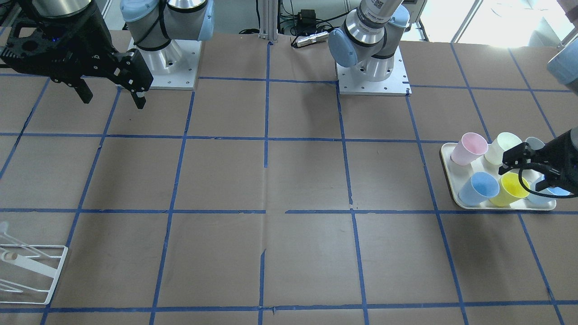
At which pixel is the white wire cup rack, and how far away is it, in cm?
(39, 268), 69.1 cm
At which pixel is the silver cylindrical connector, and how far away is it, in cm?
(313, 38), 117.6 cm
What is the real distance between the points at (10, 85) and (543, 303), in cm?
166.5
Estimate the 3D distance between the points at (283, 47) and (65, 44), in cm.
85.8
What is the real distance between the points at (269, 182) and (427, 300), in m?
0.497
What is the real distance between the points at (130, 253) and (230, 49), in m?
0.764
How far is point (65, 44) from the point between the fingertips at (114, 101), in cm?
14.1
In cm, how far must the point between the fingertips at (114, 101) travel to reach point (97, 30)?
14.6
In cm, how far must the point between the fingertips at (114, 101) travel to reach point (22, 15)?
17.8
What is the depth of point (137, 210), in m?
0.833
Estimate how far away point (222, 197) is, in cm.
86.9
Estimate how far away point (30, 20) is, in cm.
36.2
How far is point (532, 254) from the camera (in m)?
0.830
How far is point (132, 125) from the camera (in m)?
0.976
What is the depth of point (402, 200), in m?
0.885
